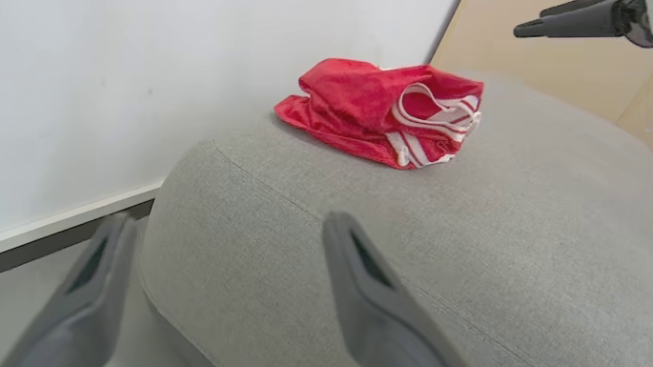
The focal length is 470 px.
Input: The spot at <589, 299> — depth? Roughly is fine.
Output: Depth: 45 cm.
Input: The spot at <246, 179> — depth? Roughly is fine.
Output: Depth: 47 cm.
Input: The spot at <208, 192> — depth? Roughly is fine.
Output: Depth: 48 cm.
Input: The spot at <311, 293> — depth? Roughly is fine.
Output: Depth: 44 cm.
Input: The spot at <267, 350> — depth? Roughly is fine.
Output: Depth: 47 cm.
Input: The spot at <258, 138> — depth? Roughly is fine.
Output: Depth: 51 cm.
